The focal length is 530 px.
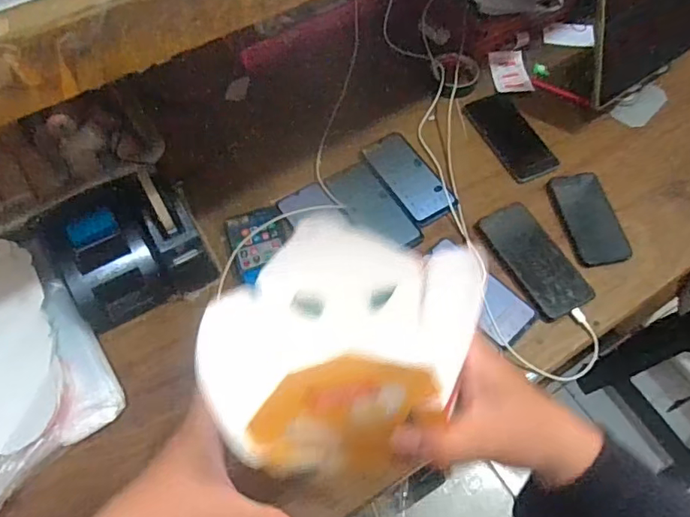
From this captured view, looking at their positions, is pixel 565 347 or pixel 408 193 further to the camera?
pixel 408 193

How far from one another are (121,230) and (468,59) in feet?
1.922

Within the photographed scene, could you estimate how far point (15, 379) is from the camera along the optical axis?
0.609 metres

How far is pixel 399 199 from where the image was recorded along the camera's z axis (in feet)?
2.473

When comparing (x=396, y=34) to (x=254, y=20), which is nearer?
(x=254, y=20)

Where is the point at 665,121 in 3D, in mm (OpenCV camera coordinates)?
(488, -208, 819)

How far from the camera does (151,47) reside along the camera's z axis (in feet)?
1.368

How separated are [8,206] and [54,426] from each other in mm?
283

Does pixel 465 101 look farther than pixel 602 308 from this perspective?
Yes

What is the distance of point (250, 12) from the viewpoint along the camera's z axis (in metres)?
0.444

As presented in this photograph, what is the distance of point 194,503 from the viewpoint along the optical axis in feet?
0.929

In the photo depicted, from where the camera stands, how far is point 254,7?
44.3 cm

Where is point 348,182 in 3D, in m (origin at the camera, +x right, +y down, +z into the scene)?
(0.005, -0.109, 0.768)

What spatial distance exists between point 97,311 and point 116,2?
0.381 meters

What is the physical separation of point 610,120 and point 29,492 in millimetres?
912

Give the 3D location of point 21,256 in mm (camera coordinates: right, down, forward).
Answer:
(-402, -3, 655)

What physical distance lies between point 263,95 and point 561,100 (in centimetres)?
47.4

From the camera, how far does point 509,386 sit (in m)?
0.310

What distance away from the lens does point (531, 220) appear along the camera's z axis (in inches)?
29.17

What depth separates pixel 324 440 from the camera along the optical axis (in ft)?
0.933

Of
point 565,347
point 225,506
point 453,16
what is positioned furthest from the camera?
point 453,16

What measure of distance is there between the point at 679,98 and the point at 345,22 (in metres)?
0.545

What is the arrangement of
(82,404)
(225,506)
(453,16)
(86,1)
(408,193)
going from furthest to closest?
(453,16) → (408,193) → (82,404) → (86,1) → (225,506)
